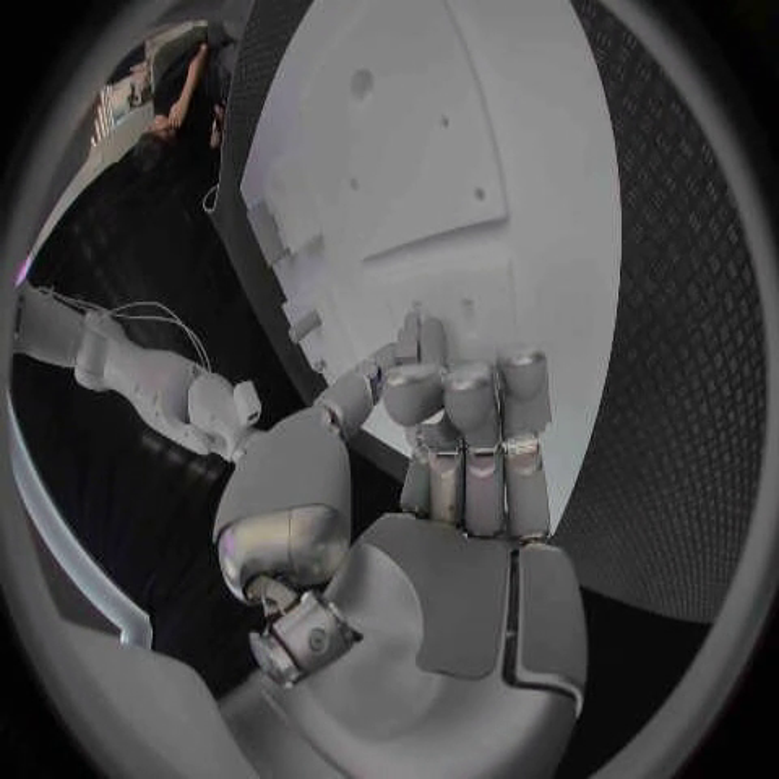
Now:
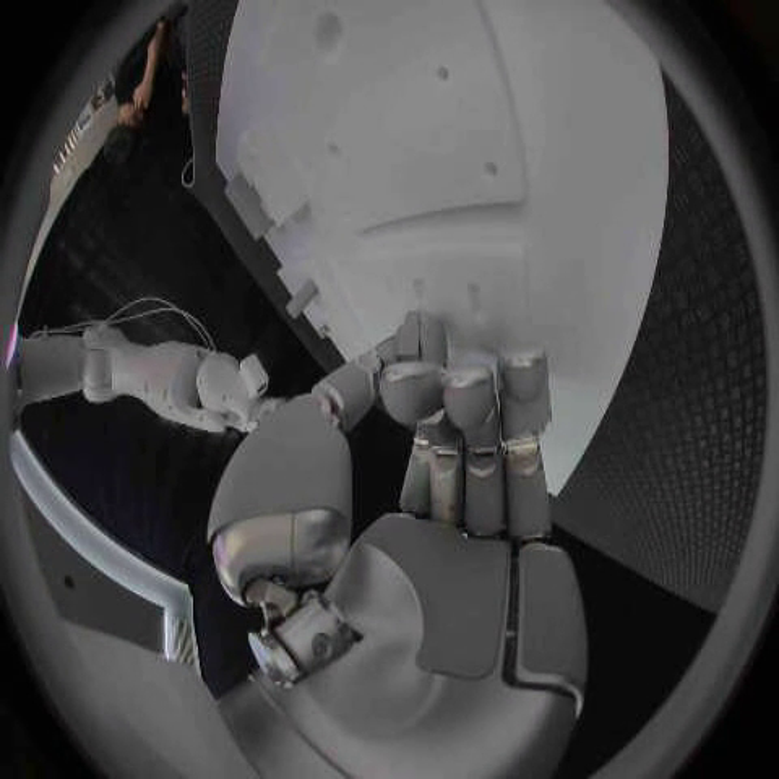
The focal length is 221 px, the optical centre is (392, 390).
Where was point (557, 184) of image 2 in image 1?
[532, 203]
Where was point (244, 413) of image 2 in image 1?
[231, 439]
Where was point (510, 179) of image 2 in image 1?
[494, 200]
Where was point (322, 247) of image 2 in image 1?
[328, 278]
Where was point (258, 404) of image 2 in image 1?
[247, 434]
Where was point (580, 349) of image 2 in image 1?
[564, 353]
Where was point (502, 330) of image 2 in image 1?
[492, 342]
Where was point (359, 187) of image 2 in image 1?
[370, 216]
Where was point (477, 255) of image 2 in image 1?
[469, 270]
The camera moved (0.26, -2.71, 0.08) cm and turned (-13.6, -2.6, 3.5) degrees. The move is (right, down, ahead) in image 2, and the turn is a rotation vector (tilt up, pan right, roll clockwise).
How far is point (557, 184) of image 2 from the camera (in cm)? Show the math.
In image 1: (532, 203)
Lens distortion: too large to triangulate
Depth by eye ≈ 5.0 cm
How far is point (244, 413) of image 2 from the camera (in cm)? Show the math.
In image 1: (231, 439)
Lens distortion: too large to triangulate
Depth by eye ≈ 30.5 cm
